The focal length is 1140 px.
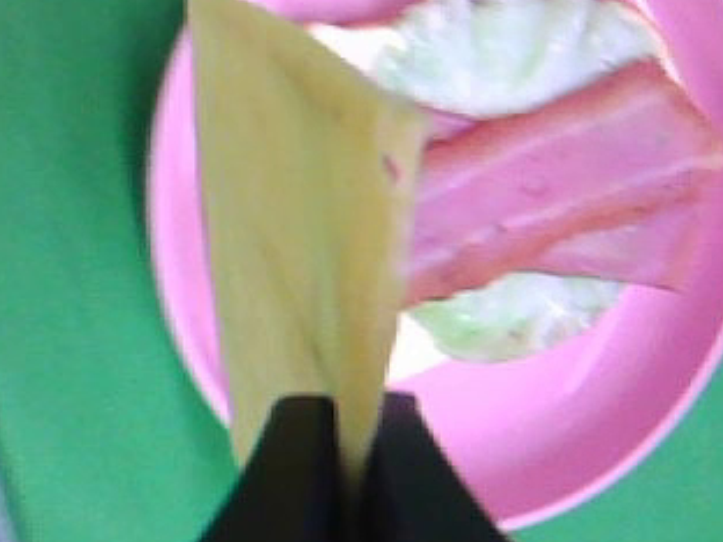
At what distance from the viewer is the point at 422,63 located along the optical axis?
322 mm

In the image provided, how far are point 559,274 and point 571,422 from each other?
0.053 metres

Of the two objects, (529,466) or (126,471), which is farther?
(529,466)

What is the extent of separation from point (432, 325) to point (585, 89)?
3.38 inches

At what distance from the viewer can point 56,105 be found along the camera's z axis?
0.305 m

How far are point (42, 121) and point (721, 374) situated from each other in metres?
0.258

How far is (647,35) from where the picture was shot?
1.165 ft

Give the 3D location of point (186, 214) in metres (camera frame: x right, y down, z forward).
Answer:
(-0.047, -0.015, 0.306)

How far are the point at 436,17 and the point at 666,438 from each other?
0.596 feet

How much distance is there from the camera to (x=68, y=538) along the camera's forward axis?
1.057 ft

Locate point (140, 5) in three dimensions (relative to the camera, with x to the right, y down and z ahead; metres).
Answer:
(-0.061, -0.073, 0.311)

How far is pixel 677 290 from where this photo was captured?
363 mm

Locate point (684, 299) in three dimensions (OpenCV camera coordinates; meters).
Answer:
(0.107, 0.009, 0.383)

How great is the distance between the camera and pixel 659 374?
37.6cm

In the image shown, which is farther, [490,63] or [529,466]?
[529,466]

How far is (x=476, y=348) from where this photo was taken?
0.340 metres

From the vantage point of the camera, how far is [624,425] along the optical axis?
368mm

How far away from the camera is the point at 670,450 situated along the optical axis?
0.416 metres

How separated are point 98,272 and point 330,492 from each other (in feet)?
0.751

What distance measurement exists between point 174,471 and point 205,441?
0.47 inches
